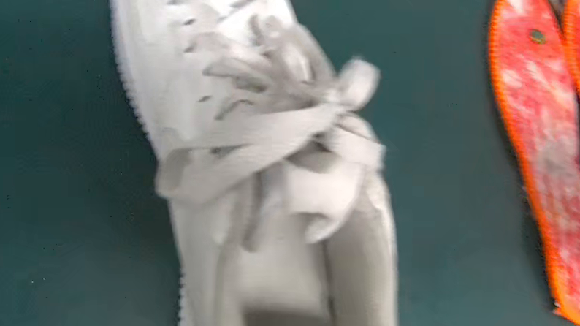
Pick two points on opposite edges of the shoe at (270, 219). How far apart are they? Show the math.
True size ≈ 8.2 cm
Edges: (175, 238), (388, 196)
Size in the image = √((388 − 175)² + (238 − 196)²) = 217 px
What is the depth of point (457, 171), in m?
0.325
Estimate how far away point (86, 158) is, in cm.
24.6
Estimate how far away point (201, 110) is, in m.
0.198
